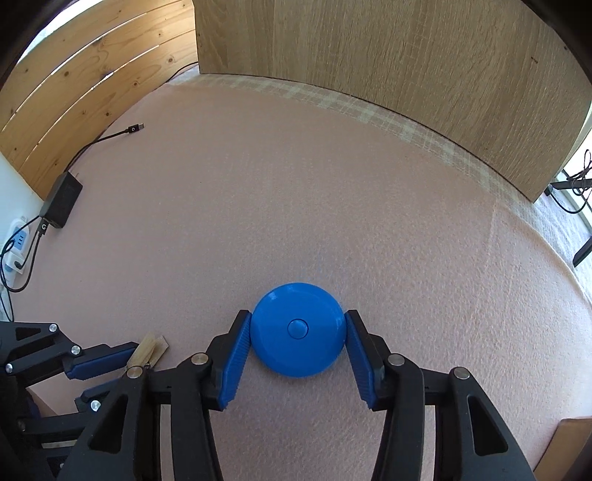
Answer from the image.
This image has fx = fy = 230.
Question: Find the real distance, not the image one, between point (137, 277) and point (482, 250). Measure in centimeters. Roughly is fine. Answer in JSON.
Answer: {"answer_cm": 27}

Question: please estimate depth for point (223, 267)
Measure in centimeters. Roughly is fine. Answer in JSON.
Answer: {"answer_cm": 14}

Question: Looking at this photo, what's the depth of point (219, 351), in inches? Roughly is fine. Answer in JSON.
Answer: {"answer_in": 3}

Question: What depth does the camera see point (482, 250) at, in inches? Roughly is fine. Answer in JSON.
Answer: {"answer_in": 5}

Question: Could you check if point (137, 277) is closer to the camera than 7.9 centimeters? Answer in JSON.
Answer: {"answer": false}

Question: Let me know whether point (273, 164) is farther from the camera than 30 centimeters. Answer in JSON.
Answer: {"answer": false}

